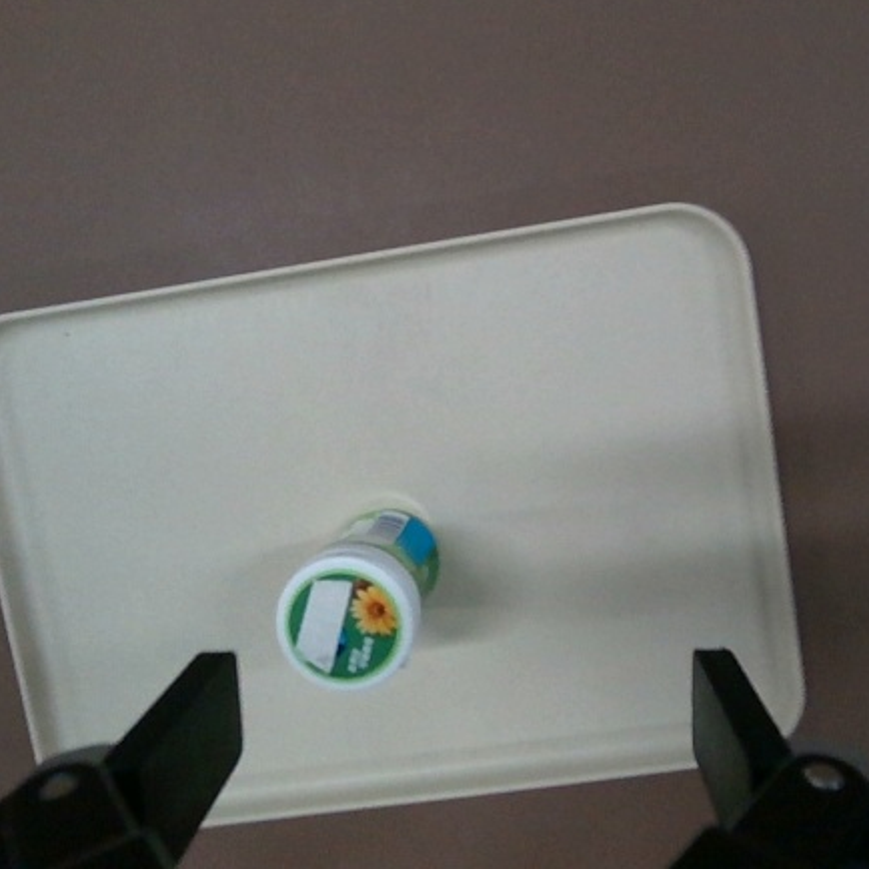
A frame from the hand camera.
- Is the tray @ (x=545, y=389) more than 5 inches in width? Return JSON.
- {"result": true}
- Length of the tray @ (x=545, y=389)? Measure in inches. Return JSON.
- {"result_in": 15.2}
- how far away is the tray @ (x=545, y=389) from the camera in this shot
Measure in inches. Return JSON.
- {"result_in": 14.4}
